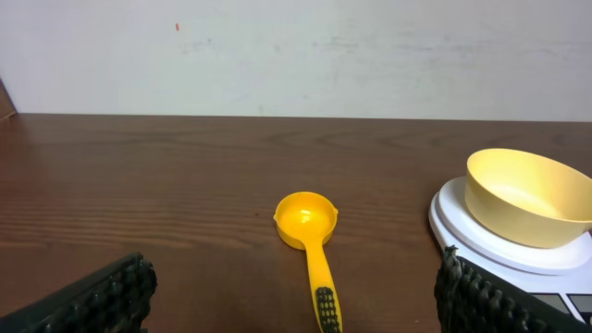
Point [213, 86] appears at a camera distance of fifty-eight centimetres.
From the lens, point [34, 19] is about fifty-one centimetres away.
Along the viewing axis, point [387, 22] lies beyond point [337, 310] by twenty-seven centimetres.
